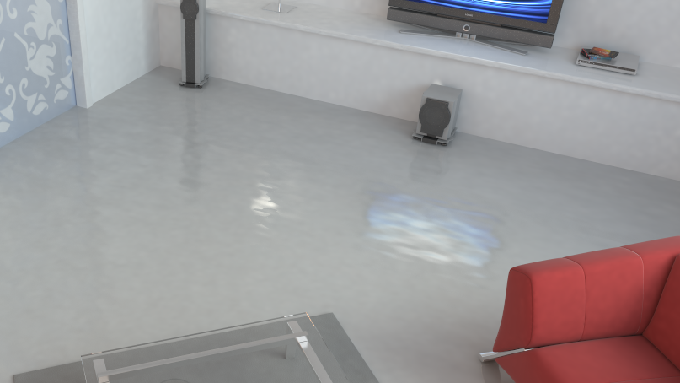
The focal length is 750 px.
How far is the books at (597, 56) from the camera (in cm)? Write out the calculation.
Edges: (580, 51), (611, 59)
Physical size ≈ 24.7 cm
Size in the image = √((611 - 580)² + (59 - 51)²) = 32 px
Depth = focal length × physical size / size in the image = 750 × 24.7 / 32 = 578.9 cm
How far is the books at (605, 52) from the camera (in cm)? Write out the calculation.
Edges: (589, 49), (617, 55)
Physical size ≈ 22.4 cm
Size in the image = √((617 - 589)² + (55 - 49)²) = 29 px
Depth = focal length × physical size / size in the image = 750 × 22.4 / 29 = 579.3 cm
